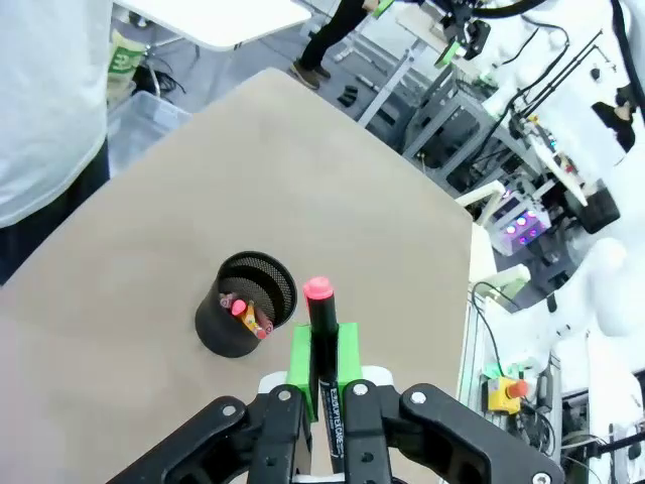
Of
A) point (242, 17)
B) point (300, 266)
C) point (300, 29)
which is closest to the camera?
point (300, 266)

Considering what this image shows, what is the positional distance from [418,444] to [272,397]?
5.4 cm

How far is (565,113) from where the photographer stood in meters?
2.063

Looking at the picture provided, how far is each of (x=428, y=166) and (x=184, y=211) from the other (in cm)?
228.6

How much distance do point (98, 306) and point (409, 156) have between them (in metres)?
2.304

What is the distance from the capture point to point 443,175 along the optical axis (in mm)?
2447

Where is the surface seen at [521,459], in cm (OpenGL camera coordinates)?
(5.6, -5.9, -8.1)

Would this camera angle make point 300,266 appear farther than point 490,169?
No

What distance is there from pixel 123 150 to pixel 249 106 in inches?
48.29

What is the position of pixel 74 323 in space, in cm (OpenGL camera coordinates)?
(-26.9, -7.7, -32.1)

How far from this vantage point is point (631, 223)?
253.5cm

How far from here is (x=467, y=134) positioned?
8.687ft

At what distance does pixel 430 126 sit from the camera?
7.104 feet

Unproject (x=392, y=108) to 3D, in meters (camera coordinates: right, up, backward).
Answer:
(0.575, 1.219, -2.936)

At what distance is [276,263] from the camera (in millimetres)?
372

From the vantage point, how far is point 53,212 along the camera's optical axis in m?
0.509

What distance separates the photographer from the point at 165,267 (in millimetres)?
412

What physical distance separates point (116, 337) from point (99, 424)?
0.317 feet

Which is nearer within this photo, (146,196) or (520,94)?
(146,196)

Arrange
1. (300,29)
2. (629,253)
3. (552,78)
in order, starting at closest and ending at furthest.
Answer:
(629,253) → (552,78) → (300,29)

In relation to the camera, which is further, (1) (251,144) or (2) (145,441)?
(1) (251,144)

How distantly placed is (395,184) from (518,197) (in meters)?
2.138

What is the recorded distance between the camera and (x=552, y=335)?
69.9cm
